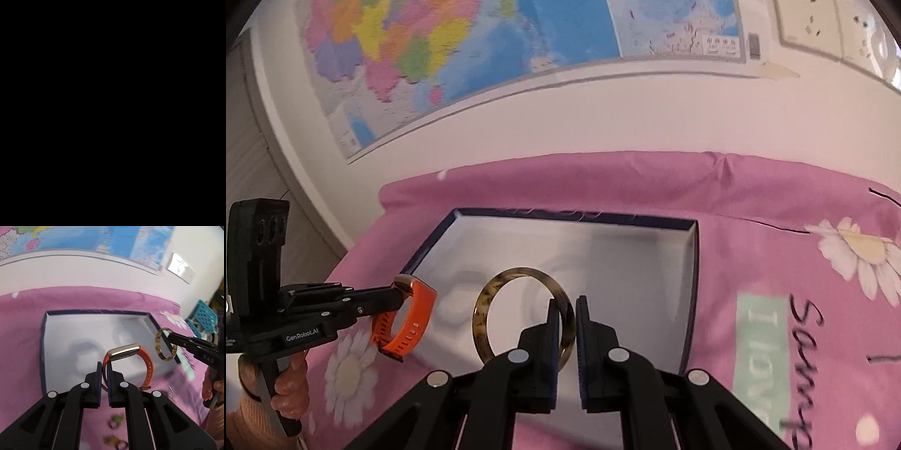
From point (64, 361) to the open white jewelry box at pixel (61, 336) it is 2.3 inches.
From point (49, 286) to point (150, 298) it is 14.9 inches.
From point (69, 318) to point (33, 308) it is 5.1 inches.
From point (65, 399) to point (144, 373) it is 7.3 inches.
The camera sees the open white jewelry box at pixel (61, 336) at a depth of 8.0 inches.
